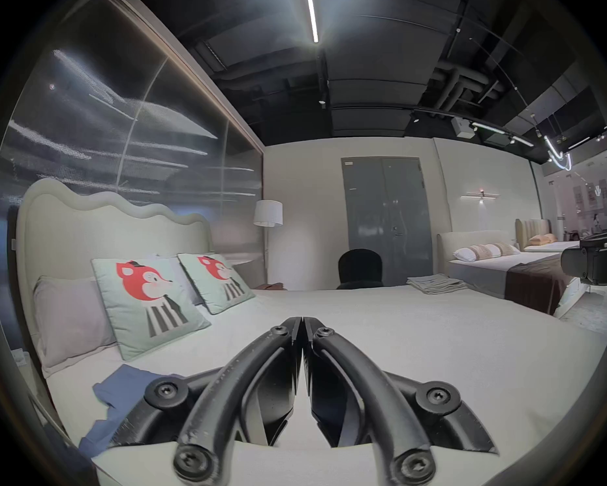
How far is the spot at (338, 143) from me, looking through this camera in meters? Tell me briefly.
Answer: About 2.90m.
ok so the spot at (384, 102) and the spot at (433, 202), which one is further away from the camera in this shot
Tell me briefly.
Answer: Farther: the spot at (433, 202)
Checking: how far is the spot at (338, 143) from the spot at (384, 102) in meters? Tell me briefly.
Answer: It comes to 1.11m.
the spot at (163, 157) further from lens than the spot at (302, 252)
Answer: No
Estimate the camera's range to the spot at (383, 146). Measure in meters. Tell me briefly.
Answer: Around 2.77m.
